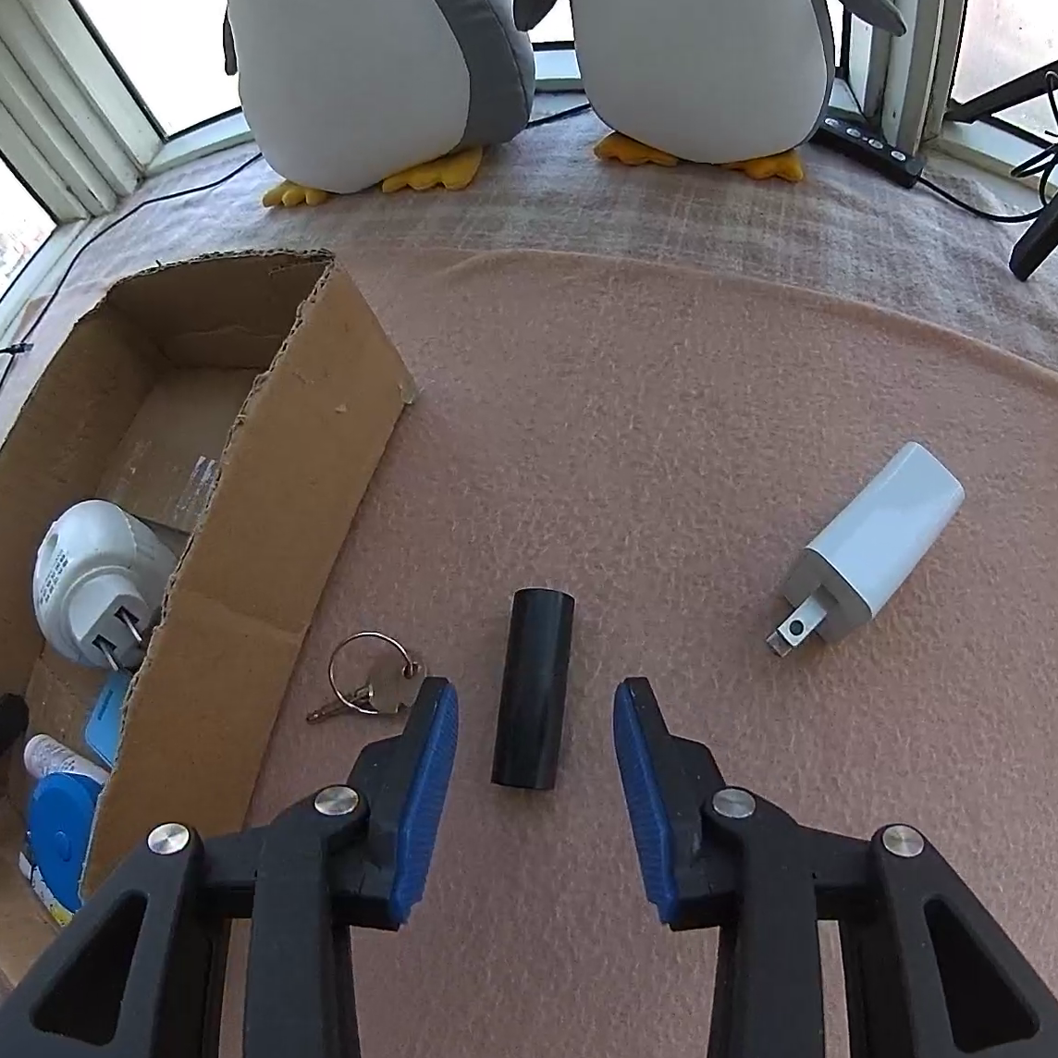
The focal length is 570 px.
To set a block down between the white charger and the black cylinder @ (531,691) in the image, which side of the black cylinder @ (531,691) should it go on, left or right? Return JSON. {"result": "right"}
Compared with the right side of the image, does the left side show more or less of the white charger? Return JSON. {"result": "less"}
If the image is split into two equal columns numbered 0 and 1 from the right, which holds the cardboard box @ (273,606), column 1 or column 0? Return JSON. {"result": "column 1"}
